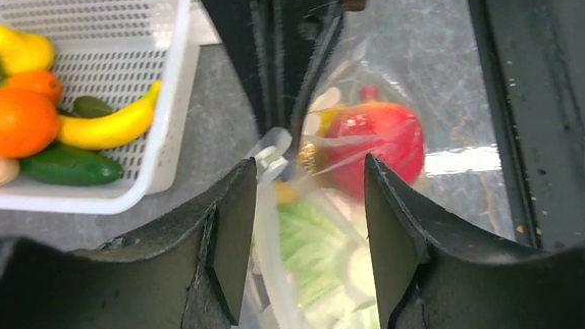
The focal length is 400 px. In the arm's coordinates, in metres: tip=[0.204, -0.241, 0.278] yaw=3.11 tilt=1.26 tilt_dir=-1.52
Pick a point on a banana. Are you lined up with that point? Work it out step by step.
Banana: pixel (114, 130)
Going straight down, the gripper lands at: (378, 232)
Error right in the image: about -0.286 m
Error up in the image: about 0.113 m
Image right, in the arm's axes = (cos(yaw), sin(yaw)) = (cos(3.11), sin(3.11)) = (-1.000, 0.032)
Image up, in the arm's axes = (-sin(yaw), cos(yaw)) = (-0.032, -1.000)
Move = error right * image right + error up * image up = -0.286 * (-1.000, 0.032) + 0.113 * (-0.032, -1.000) = (0.282, -0.122) m
New position = tip + move = (0.204, -0.241) + (0.282, -0.122) = (0.486, -0.363) m
Distance to move = sqrt(0.282^2 + (-0.122)^2) = 0.307 m
Lined up (within 0.02 m)? 0.307 >= 0.02, so no
